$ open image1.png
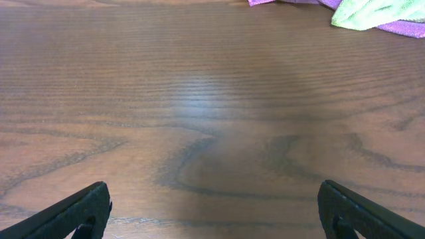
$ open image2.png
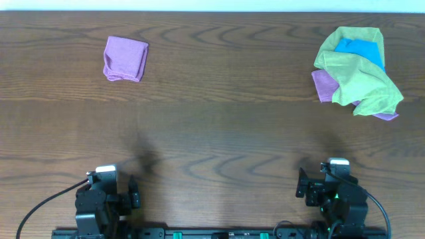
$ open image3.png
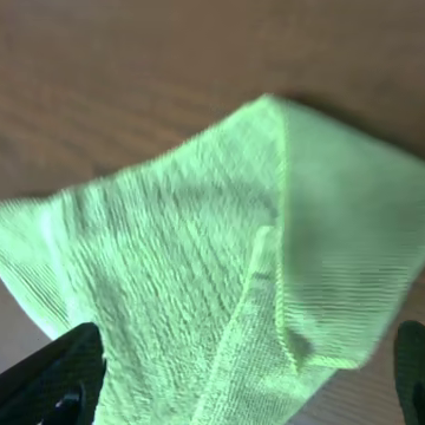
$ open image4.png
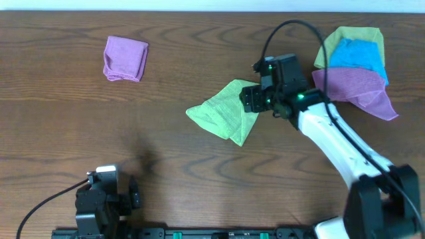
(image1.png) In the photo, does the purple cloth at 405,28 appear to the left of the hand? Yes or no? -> no
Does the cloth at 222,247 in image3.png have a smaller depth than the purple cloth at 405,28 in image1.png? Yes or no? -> yes
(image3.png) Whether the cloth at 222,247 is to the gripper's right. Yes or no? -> no
